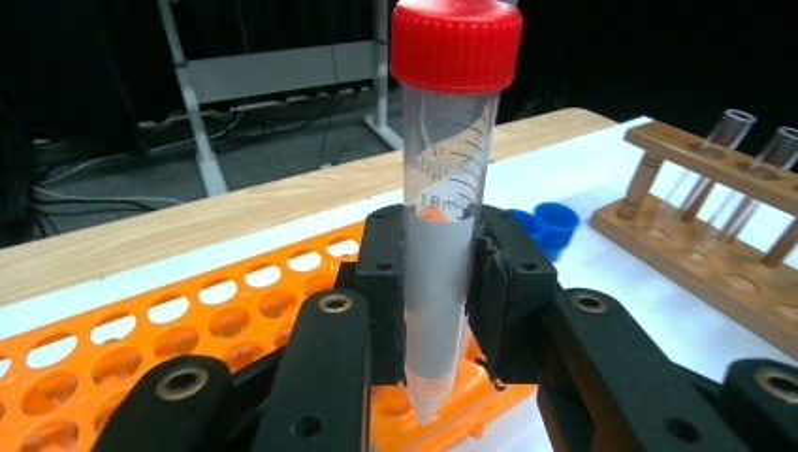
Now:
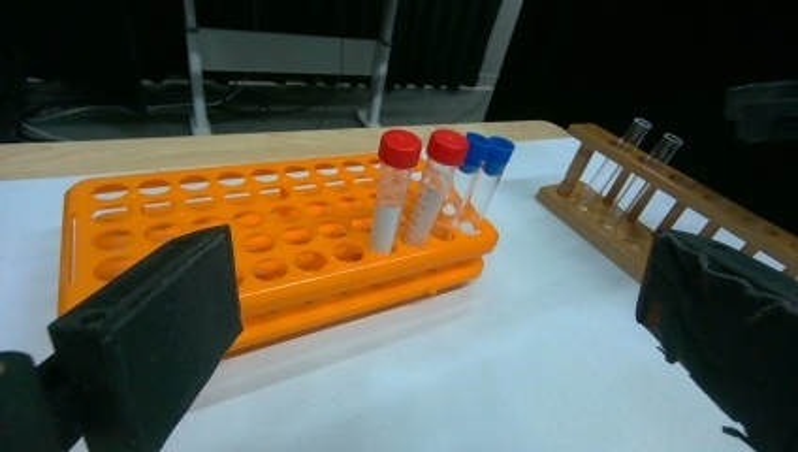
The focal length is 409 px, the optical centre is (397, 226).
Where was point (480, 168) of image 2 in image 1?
hidden
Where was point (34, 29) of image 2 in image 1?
[30, 92]
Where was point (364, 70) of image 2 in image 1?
[363, 74]
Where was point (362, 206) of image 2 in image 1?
hidden
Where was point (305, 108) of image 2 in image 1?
[310, 123]
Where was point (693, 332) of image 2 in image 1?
on the gripper
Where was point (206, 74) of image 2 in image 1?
[204, 106]
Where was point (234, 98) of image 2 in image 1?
[236, 126]
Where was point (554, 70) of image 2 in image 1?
[568, 40]
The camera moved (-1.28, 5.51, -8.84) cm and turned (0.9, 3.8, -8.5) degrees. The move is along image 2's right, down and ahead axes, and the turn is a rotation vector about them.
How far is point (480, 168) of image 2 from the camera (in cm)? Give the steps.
In image 1: hidden, so can't triangulate
Estimated depth ≈ 24.0 cm
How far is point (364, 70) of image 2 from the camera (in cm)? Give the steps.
In image 1: (363, 74)
Lens distortion: small
Corrected for the turn = (363, 74) rotated by (-0.9, -3.8, 8.5) degrees = (358, 75)
Parallax in x = 358 − 364 = -6 px, too small to triangulate
Estimated depth ≈ 180.8 cm
